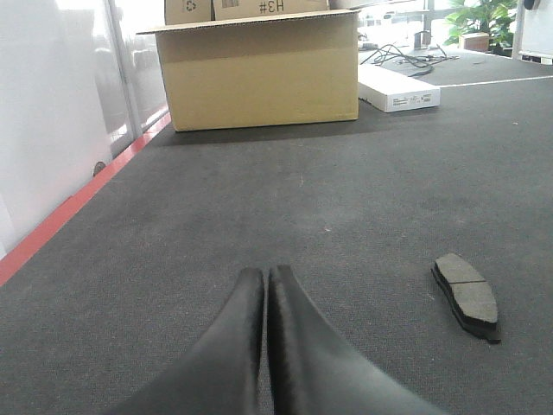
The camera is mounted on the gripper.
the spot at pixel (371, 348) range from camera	34.4 centimeters
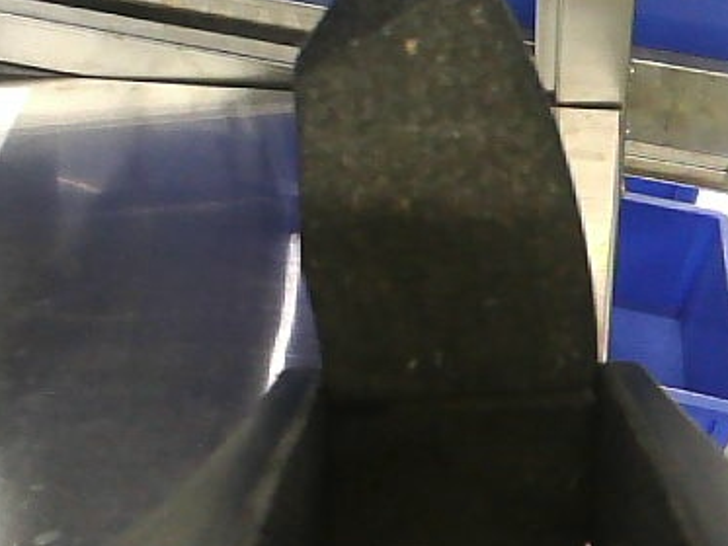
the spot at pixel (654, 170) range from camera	73.7 centimeters
